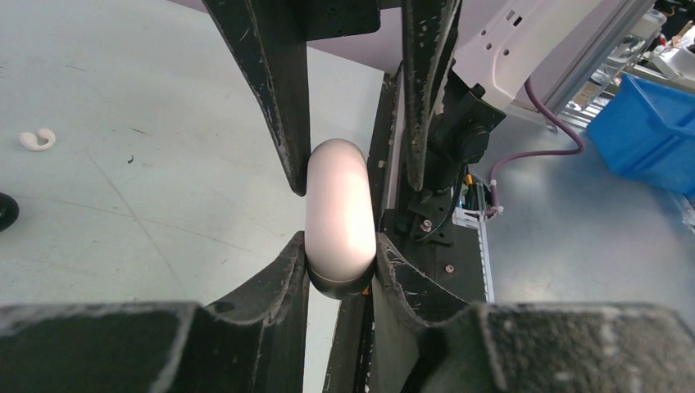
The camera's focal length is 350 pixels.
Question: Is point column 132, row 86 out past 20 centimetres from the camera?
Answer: Yes

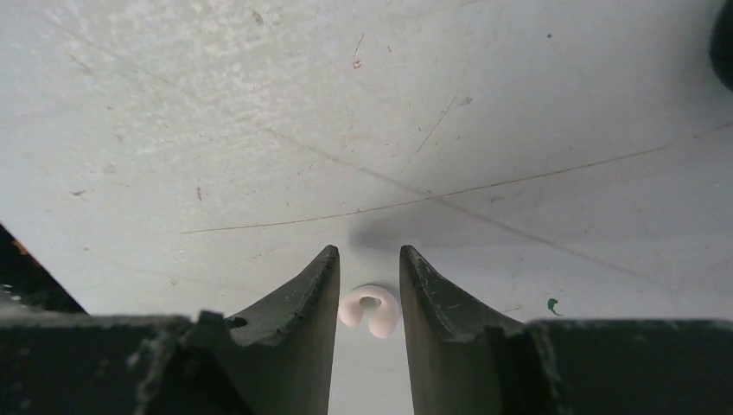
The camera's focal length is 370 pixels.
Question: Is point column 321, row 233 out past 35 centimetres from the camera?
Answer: No

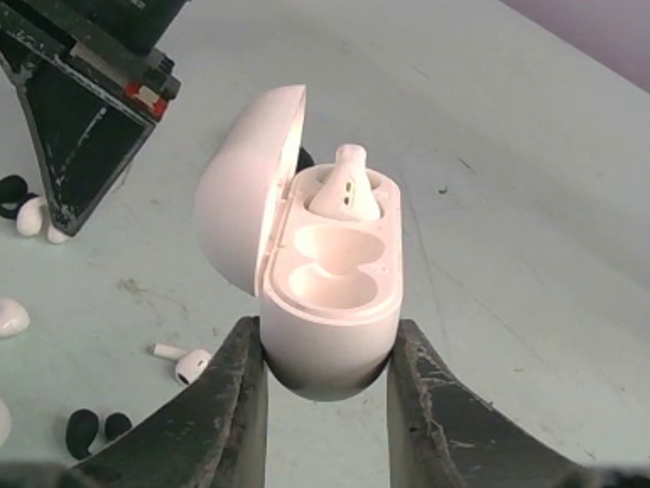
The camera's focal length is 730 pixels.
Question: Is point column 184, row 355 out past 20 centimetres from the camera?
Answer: Yes

